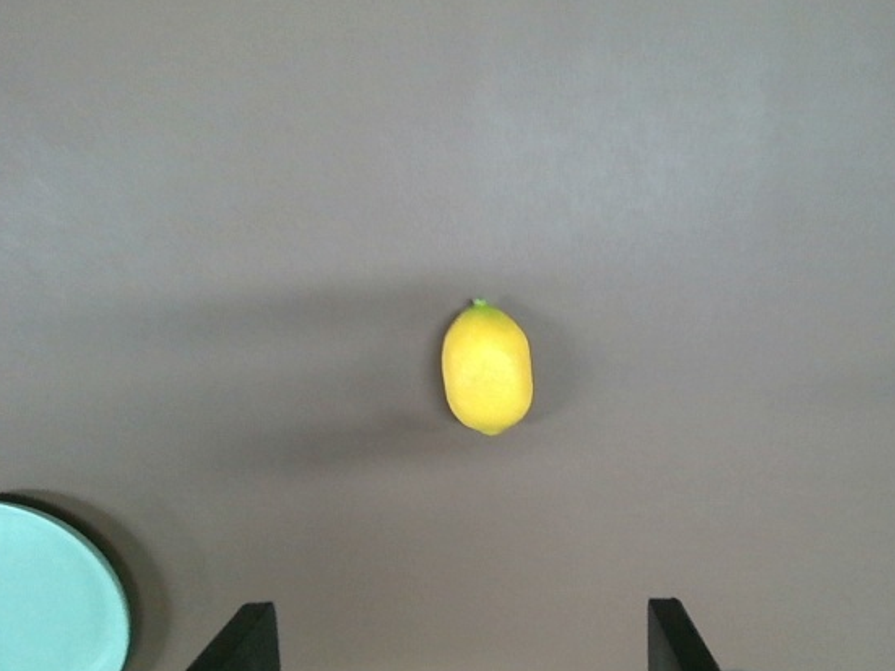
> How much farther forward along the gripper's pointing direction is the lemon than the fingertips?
Approximately 0.249 m.
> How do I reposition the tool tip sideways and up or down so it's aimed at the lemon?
Right 0.001 m and up 0.040 m.
